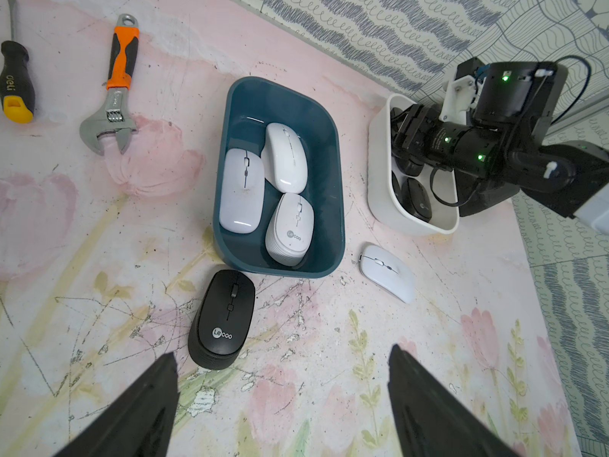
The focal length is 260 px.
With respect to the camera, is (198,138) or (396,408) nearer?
(396,408)

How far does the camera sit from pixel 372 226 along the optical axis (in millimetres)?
456

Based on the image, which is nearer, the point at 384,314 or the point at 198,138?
the point at 198,138

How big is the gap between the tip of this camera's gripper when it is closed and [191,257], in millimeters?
234

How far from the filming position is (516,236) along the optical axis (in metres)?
0.700

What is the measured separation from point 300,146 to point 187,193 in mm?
176

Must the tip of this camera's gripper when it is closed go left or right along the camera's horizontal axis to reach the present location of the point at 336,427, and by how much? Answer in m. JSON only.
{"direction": "right", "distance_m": 0.046}

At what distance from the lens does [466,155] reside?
352mm

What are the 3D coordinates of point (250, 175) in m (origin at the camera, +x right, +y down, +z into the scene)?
(-0.072, -0.066, 0.331)

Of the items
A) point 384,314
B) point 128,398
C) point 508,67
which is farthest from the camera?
point 384,314

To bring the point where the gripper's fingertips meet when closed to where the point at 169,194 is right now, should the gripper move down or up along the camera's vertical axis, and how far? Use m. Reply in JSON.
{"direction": "up", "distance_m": 0.088}

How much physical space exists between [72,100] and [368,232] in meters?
0.438

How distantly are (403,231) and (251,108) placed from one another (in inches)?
12.55

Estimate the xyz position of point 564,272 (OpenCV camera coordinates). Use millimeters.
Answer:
(643, 102, 695)

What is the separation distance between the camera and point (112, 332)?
0.238 meters

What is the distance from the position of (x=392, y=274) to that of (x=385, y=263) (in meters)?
0.019

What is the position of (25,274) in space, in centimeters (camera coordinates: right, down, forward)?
(-25.7, 4.0, 21.6)

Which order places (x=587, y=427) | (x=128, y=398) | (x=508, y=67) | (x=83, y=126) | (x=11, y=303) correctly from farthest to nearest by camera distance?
(x=587, y=427) > (x=508, y=67) > (x=83, y=126) > (x=11, y=303) > (x=128, y=398)

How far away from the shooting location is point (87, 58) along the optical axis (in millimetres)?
291

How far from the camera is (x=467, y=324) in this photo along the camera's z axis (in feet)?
1.659

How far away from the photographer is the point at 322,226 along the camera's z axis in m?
0.366

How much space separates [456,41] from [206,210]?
604 mm

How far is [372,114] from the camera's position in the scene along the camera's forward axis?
21.56 inches

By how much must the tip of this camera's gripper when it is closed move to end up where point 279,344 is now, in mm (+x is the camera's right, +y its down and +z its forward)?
(-25, 85, 222)

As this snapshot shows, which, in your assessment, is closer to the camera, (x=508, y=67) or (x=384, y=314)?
(x=508, y=67)

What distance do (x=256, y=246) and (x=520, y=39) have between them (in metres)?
0.665

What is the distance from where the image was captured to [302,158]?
380 millimetres
